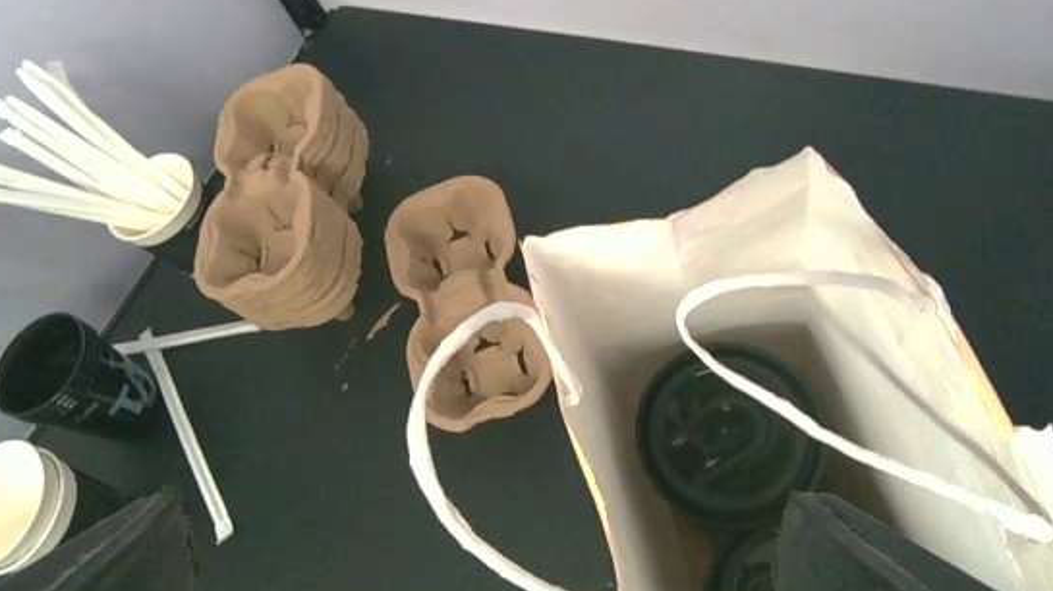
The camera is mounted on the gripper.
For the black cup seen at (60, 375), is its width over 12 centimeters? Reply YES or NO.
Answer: NO
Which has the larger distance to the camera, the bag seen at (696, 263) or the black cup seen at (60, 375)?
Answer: The black cup
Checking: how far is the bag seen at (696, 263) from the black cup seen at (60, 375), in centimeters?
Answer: 54.6 centimeters
